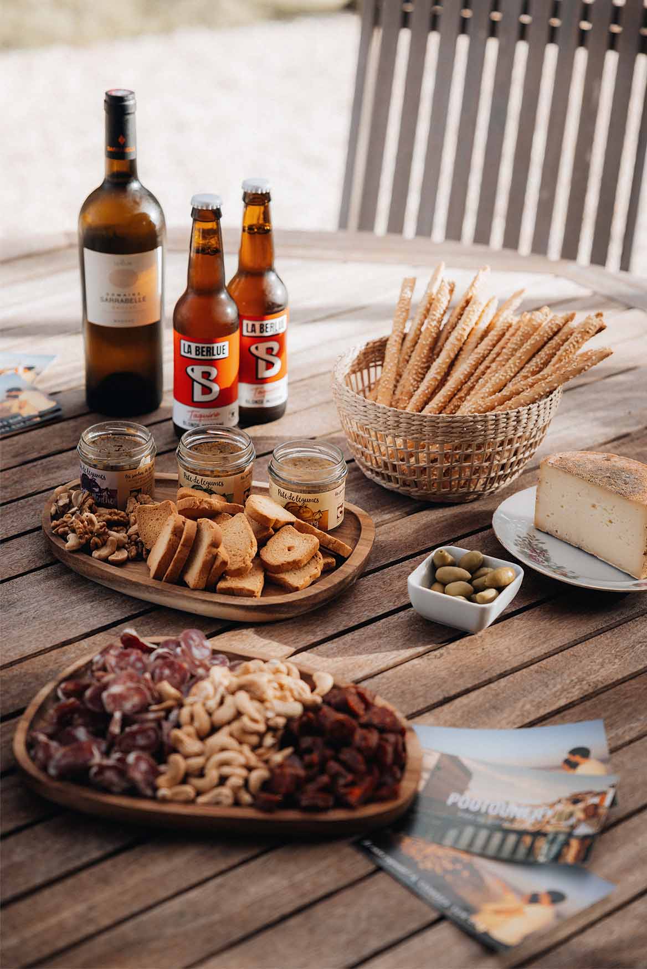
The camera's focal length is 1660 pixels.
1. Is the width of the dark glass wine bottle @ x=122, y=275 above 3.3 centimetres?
yes
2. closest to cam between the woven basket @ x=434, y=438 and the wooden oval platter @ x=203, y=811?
the wooden oval platter
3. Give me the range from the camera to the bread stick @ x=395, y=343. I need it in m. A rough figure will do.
1.62 metres
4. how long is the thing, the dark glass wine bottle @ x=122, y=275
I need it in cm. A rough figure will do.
31 centimetres
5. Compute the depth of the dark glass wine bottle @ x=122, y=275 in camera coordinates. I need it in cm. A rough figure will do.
157 centimetres
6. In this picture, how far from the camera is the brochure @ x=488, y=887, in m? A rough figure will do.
1.14 metres
